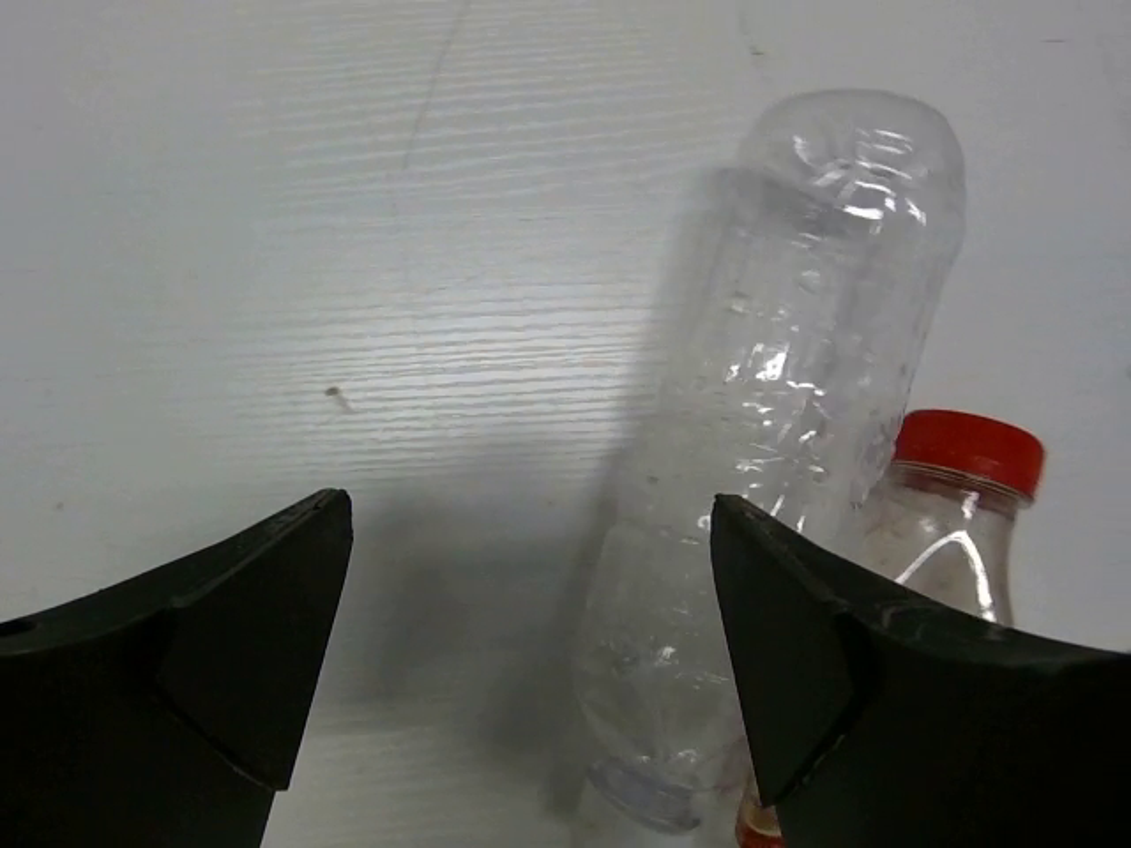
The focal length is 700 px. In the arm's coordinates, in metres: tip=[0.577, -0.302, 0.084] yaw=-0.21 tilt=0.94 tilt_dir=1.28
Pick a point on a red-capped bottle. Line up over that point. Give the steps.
Red-capped bottle: pixel (964, 511)
Where the gripper would land: (513, 495)
Error right in the image ≈ 0.121 m
Error up in the image ≈ -0.003 m
Image right, in the arm's axes = (cos(yaw), sin(yaw)) = (cos(-0.21), sin(-0.21)) = (0.978, -0.208)
Image up, in the arm's axes = (-sin(yaw), cos(yaw)) = (0.208, 0.978)
Move = error right × image right + error up × image up = 0.121 × (0.978, -0.208) + (-0.003) × (0.208, 0.978) = (0.118, -0.028) m
New position = tip + move = (0.577, -0.302) + (0.118, -0.028) = (0.695, -0.330) m
Distance to move = √(0.118² + (-0.028)²) = 0.121 m
Lined up to begin with (within 0.02 m)? 0.121 ≥ 0.02, so no
